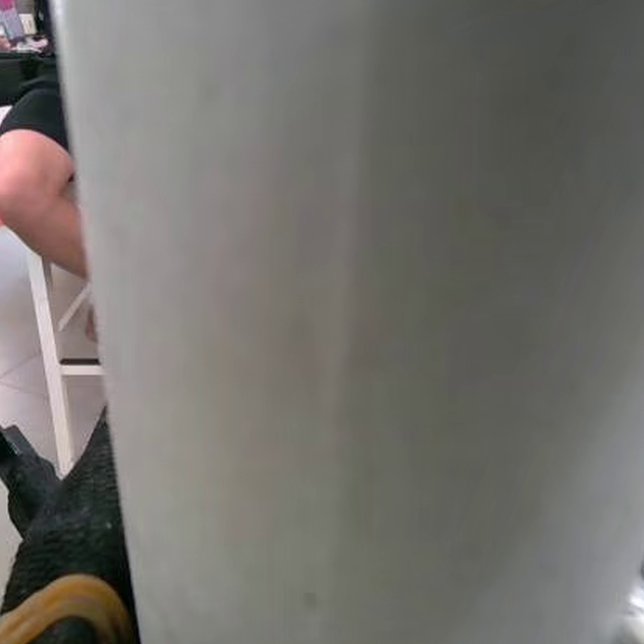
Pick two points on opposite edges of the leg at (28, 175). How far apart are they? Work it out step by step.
True size: about 17.3 cm
Endpoints: (22, 129), (39, 254)
Apparent size = sqrt((39 - 22)^2 + (254 - 129)^2) = 126 px
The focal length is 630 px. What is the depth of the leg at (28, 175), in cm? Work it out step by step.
Distance = focal length * true size / apparent size = 630 * 17.3 / 126 = 86.5 cm
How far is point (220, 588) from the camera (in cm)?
6.5
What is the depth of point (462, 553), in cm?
5.7
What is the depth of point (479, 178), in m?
0.045
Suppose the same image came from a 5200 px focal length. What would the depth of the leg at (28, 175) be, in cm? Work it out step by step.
Distance = focal length * true size / apparent size = 5200 * 17.3 / 126 = 714.0 cm
